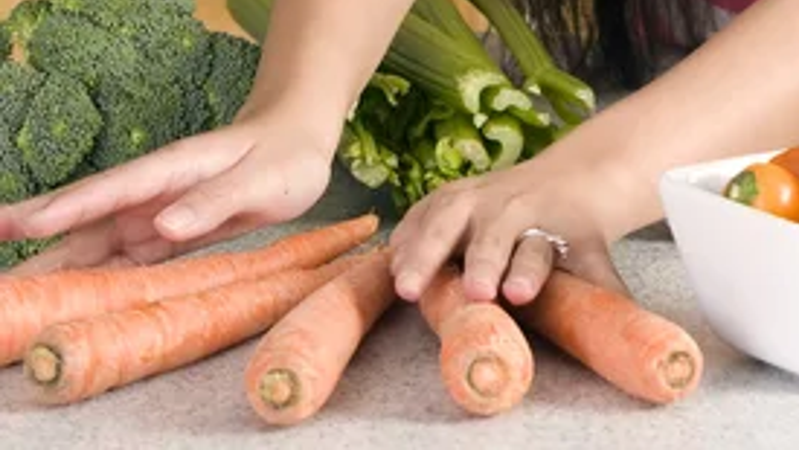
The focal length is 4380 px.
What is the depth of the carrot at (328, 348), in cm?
172.4
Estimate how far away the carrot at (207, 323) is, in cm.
176.8
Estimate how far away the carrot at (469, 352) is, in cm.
171.6
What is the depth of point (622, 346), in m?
1.723
